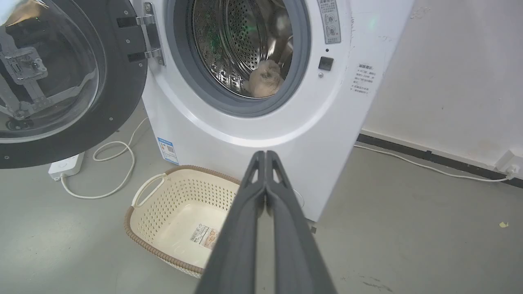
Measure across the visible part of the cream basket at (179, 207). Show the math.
Real size ≈ 25.2 cm
Opposite edges: (158, 257), (197, 167)
Size in pixels = √((197 − 158)² + (257 − 167)²) = 98 px
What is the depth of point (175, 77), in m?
0.535
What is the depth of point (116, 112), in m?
0.490
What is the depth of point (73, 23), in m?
0.339
